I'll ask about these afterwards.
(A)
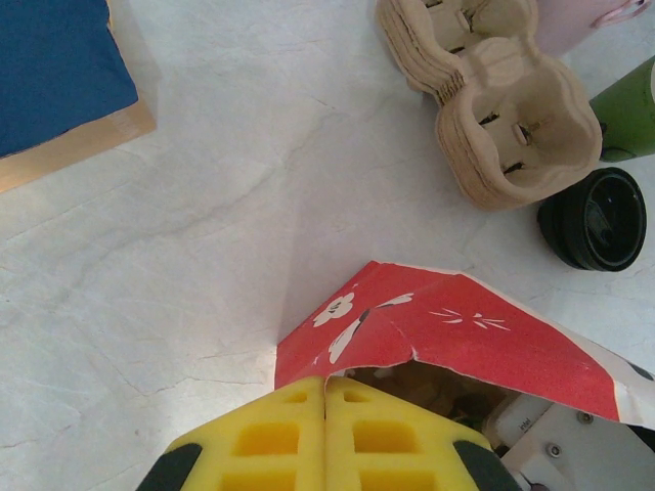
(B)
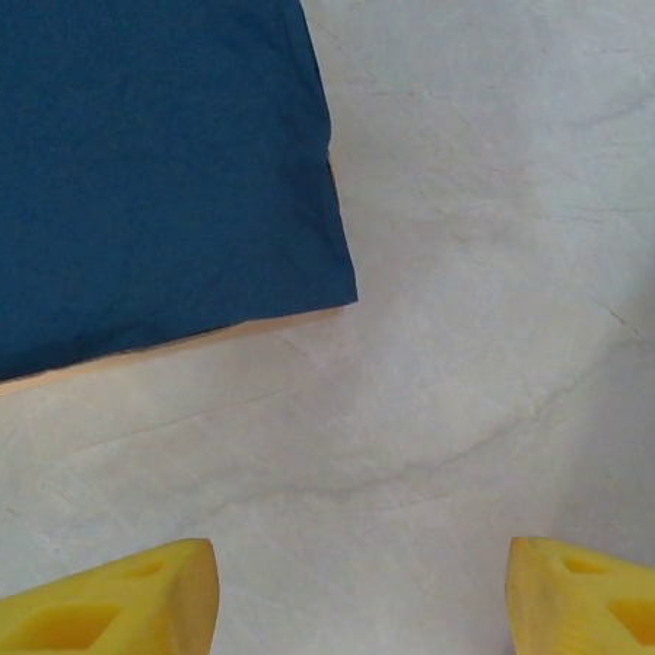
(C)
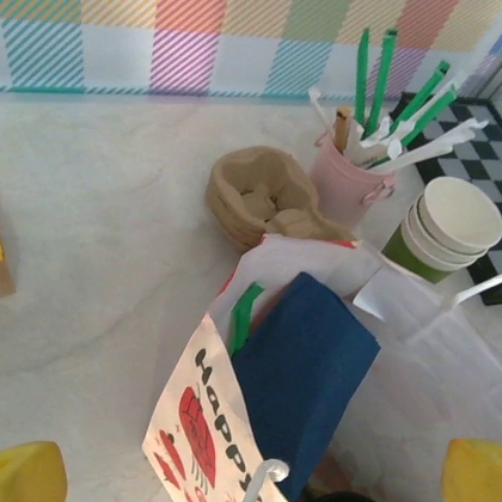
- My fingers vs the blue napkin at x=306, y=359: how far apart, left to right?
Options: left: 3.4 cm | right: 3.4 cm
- right: 3.4 cm
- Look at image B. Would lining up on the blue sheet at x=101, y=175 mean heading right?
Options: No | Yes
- No
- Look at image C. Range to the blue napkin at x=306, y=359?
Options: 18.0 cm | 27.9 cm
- 27.9 cm
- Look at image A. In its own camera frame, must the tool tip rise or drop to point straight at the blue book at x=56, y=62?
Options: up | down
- up
